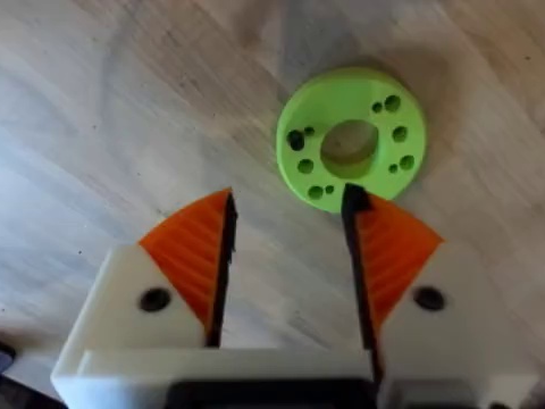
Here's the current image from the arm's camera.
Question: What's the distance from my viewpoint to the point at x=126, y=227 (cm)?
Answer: 29.1 cm.

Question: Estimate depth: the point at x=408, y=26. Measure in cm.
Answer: 22.8 cm.

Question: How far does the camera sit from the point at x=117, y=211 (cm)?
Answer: 28.5 cm.

